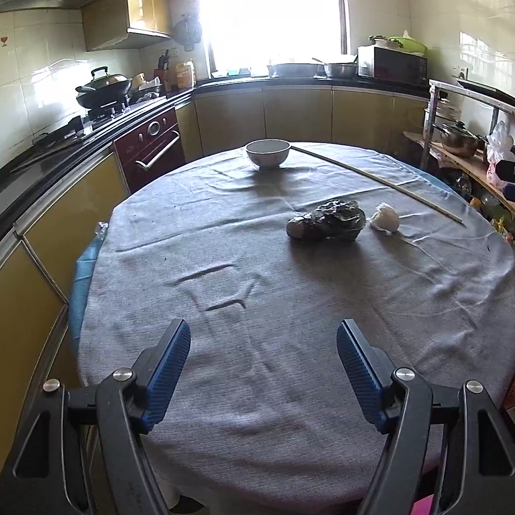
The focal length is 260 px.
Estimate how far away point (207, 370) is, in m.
0.26
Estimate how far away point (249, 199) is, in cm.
52.3
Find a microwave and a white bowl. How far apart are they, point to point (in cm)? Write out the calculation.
Microwave: at (380, 64), depth ≈ 125.7 cm
White bowl: at (260, 155), depth ≈ 59.0 cm
Offset in the image plane ≈ 133.1 cm
Depth offset = 125.7 - 59.0 = 66.7 cm
Total distance = √(offset in the image plane² + depth offset²) = √(133.1² + 66.7²) = 148.9 cm
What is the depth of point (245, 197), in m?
0.54
